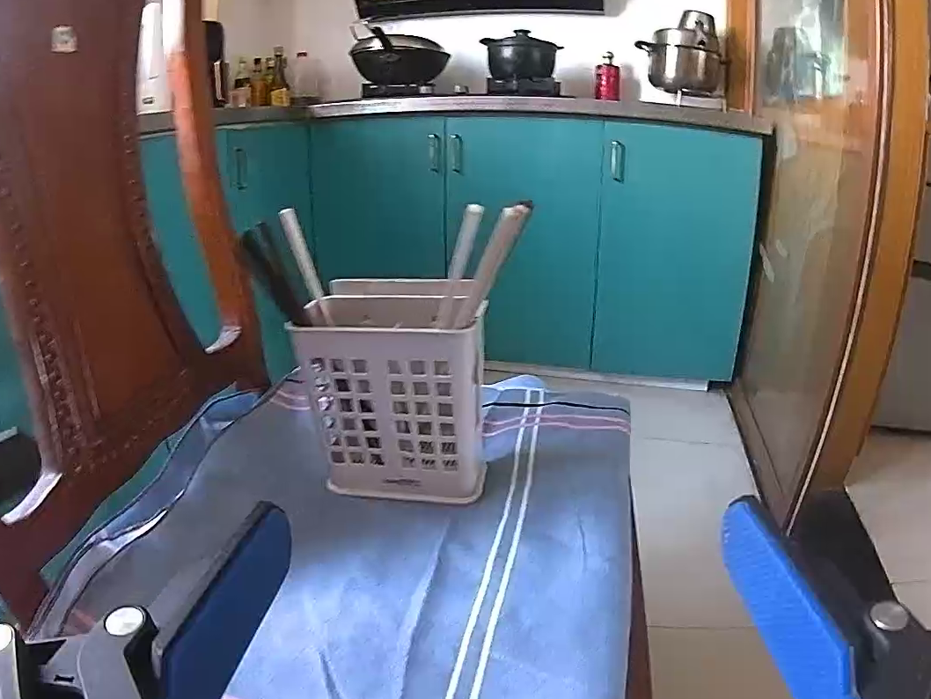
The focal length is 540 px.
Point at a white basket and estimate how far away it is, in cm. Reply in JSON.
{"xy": [393, 387], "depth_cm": 38.9}
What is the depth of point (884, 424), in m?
1.25
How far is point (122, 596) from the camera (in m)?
0.28
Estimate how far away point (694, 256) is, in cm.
136.1
